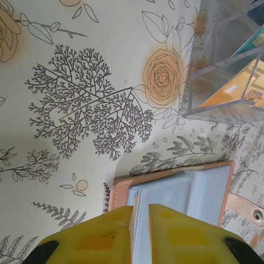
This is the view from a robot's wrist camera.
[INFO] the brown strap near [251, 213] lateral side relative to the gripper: Right.
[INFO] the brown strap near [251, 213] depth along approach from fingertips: 4.2 in.
